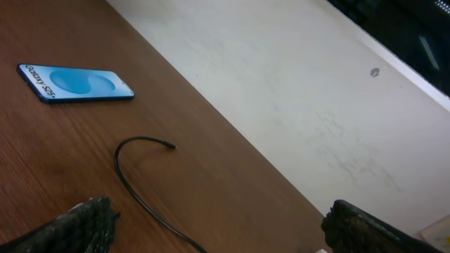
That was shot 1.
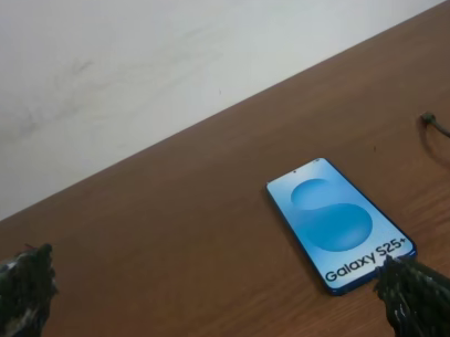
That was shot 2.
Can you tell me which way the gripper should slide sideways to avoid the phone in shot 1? right
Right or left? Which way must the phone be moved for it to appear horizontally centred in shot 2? left
